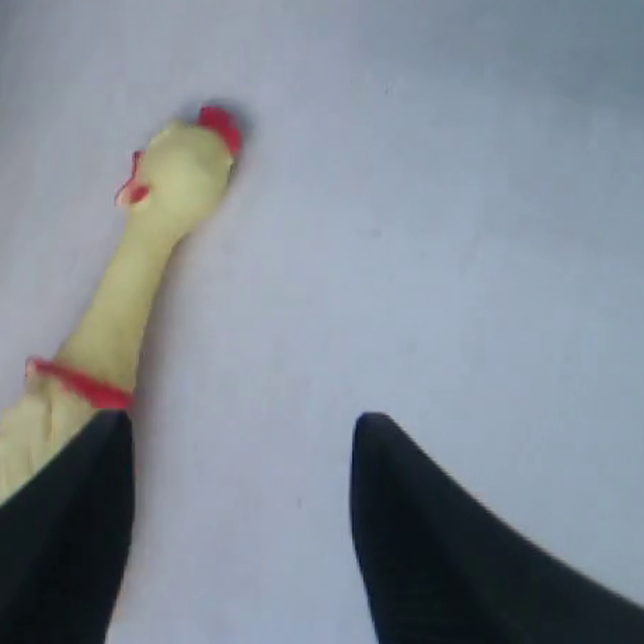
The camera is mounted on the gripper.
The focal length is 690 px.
Question: Quick check: fingertips to the rubber chicken at <174, 188>, along the approach axis, how far, in cm? A rough figure will do.
Answer: ~23cm.

Question: So if I just push forward from here, do I pass within 1.8cm of the rubber chicken at <174, 188>?
Answer: No.

